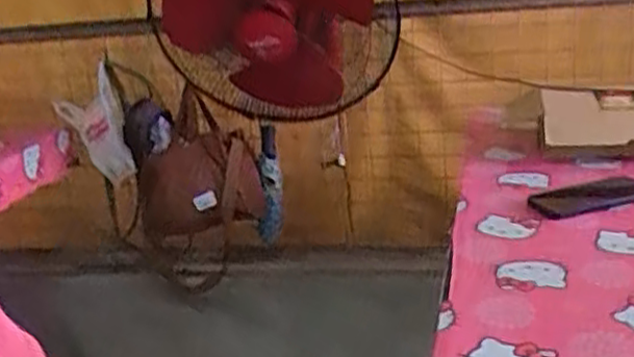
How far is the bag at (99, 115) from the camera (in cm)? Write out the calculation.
Opposite edges: (58, 99), (120, 185)
Real size ≈ 25.3 cm
Size in the image = √((120 − 58)² + (185 − 99)²) = 106 px
Focal length ≈ 750 px
Depth = focal length × real size ÷ size in the image = 750 × 25.3 ÷ 106 = 179.0 cm
